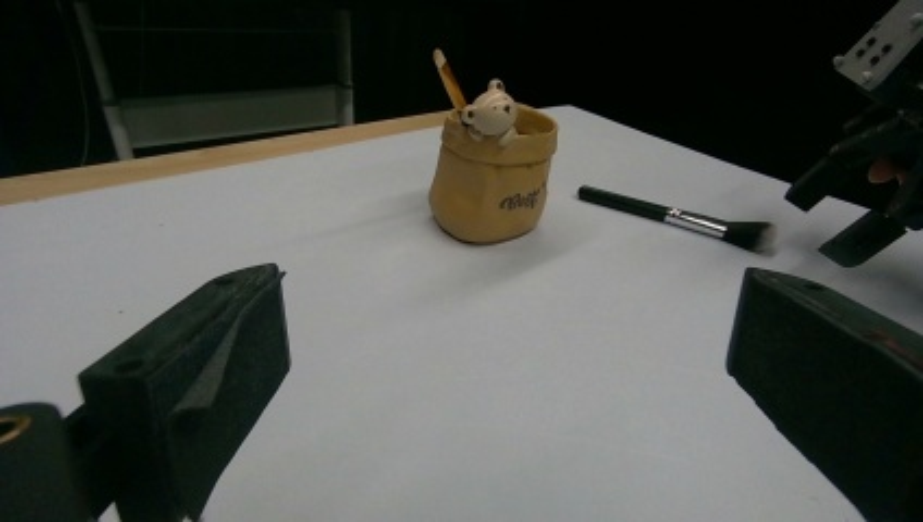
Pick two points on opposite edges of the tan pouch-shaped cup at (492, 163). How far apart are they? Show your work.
Physical size ~ 10.5 cm
Edge pixels: (490, 242), (495, 79)
Apparent size = sqrt((495 - 490)**2 + (242 - 79)**2) = 163 px
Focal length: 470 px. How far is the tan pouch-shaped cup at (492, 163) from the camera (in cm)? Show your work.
Distance from the camera = focal length * physical size / apparent size = 470 * 10.5 / 163 = 30.3 cm
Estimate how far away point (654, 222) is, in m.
0.388
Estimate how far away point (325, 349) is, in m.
0.234
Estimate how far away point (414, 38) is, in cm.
190.6
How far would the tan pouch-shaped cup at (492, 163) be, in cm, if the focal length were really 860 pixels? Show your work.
Distance from the camera = focal length * physical size / apparent size = 860 * 10.5 / 163 = 55.4 cm
